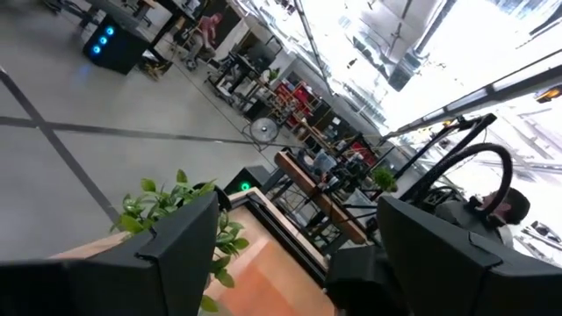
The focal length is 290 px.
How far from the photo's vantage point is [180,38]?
4390 millimetres

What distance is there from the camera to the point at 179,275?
0.07m

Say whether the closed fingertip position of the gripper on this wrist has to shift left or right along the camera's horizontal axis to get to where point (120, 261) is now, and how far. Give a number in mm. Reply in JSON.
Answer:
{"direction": "left", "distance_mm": 43}

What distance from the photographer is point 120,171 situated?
6.378 feet

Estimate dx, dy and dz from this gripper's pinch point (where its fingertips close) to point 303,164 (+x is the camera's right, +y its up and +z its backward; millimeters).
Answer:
(139, -11, -1990)

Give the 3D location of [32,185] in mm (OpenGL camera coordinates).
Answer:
(-1231, -124, -1379)

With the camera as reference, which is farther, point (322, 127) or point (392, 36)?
point (322, 127)

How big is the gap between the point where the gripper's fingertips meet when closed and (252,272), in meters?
0.52

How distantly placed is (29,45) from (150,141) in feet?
3.96

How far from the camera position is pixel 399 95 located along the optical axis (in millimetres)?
4555

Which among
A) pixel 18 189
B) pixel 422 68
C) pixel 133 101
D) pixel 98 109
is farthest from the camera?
pixel 422 68

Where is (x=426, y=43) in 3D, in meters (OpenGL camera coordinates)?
(1.790, 1.464, -3.526)

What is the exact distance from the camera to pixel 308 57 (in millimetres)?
4719

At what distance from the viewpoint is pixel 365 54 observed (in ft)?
14.82

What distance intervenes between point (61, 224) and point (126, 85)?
86.31 inches

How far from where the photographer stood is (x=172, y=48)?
14.808ft

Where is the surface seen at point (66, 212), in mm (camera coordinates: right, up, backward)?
(-1081, -261, -1402)

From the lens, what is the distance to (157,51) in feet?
13.84

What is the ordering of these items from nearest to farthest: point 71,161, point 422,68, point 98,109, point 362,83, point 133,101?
point 71,161 → point 98,109 → point 133,101 → point 422,68 → point 362,83

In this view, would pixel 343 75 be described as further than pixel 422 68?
Yes

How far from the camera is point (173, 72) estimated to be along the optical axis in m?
4.91

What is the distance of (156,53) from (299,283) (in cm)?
417.8

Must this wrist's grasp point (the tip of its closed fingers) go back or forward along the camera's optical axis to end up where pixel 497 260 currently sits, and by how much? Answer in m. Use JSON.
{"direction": "back", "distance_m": 0.047}

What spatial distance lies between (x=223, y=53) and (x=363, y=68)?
7.855ft

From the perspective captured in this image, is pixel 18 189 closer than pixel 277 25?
Yes

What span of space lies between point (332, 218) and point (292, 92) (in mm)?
3264

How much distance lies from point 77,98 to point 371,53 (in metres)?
3.98
